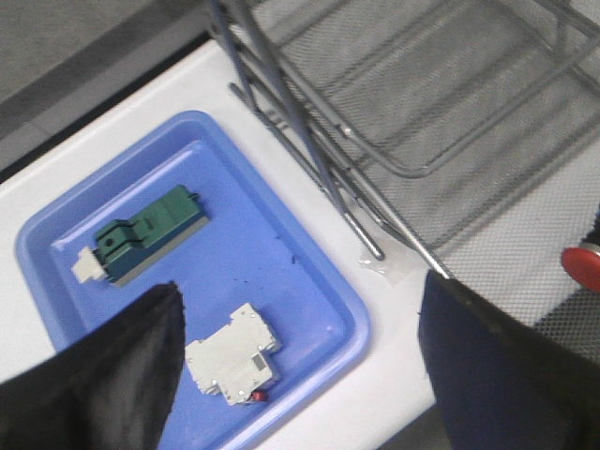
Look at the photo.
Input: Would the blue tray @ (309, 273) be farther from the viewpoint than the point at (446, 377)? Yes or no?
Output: Yes.
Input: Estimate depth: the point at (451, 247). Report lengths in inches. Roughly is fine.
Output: 17
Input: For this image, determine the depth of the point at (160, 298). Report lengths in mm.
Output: 102
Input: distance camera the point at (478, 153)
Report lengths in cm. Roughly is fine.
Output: 46
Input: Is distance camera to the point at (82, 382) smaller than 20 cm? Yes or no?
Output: Yes.
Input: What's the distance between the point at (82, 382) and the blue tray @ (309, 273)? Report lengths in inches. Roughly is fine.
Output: 15
